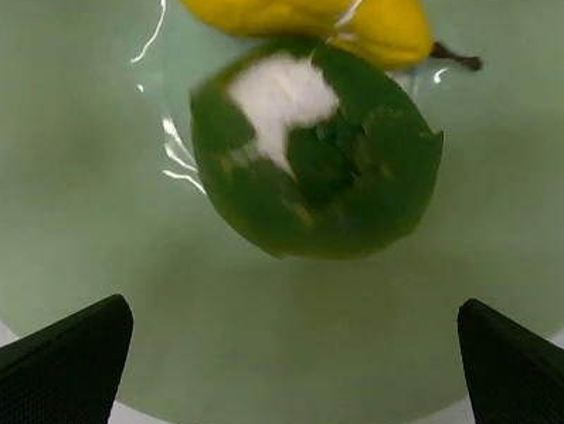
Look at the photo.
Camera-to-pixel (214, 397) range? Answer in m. 0.190 metres.
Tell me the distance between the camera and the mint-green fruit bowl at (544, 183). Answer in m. 0.171 metres.
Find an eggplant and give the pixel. Not in view.
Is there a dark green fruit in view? Yep.
